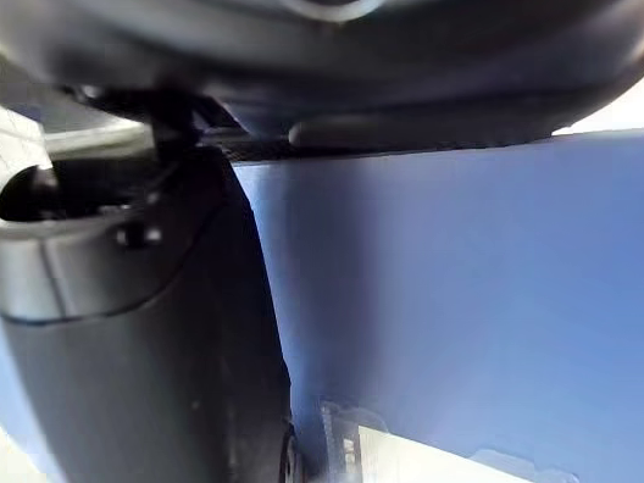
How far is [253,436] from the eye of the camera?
0.205ft

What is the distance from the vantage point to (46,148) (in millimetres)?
41

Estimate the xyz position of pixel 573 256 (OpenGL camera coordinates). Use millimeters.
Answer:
(43, -3, -64)

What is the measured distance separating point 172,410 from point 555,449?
0.09m

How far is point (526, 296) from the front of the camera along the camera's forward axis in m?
0.07

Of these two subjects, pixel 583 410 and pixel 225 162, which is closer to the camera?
pixel 225 162

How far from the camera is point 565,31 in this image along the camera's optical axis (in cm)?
4.6

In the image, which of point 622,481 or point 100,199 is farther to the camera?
point 622,481

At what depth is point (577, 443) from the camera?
0.09 m

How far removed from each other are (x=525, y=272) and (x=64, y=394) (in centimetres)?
7.3

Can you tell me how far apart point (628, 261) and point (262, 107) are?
0.210 ft

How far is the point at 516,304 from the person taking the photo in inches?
2.72

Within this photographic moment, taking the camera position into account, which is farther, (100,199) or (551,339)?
(551,339)

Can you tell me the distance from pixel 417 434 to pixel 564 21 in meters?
0.09

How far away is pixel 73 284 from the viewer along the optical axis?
37mm

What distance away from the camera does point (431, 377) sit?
8.6 cm

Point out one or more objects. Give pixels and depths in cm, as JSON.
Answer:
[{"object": "blue cover", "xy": [497, 294], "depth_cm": 7.0}]

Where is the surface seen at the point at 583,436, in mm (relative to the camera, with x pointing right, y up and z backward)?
(60, -44, -84)
